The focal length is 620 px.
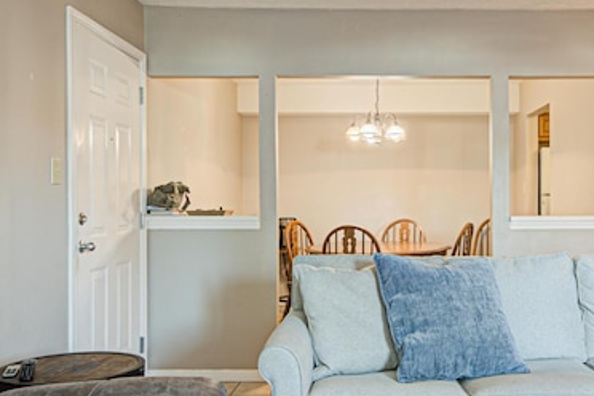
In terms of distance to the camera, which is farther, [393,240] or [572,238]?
[393,240]

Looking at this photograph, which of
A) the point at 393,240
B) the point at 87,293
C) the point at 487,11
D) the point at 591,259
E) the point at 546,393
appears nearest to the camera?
the point at 546,393

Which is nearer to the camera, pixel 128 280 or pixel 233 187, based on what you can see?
pixel 128 280

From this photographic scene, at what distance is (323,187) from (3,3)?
5040 mm

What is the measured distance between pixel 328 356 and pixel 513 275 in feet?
2.97

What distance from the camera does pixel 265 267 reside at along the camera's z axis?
4208mm

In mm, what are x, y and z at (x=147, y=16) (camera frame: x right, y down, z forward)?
(-964, -1191, 4282)

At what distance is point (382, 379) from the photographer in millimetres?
2338

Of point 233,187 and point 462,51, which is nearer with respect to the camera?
point 462,51

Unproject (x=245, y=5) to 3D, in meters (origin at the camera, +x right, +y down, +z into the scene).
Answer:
(-0.33, -1.26, 4.16)

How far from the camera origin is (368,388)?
7.33 feet

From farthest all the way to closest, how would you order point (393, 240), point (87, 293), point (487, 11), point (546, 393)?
point (393, 240) > point (487, 11) > point (87, 293) > point (546, 393)

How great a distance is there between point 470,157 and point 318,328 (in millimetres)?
5184

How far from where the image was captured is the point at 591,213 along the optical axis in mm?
4908

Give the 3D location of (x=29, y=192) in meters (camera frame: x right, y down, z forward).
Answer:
(-1.13, -0.02, 2.85)

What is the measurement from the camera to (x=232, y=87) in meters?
7.01

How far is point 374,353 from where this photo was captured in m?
2.47

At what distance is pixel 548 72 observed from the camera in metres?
3.99

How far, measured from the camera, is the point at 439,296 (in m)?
2.43

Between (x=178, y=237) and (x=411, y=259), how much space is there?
2.07 metres

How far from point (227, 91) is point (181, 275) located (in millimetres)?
3040

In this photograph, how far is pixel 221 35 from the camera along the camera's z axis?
4.25 metres

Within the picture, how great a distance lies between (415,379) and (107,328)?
6.67 ft
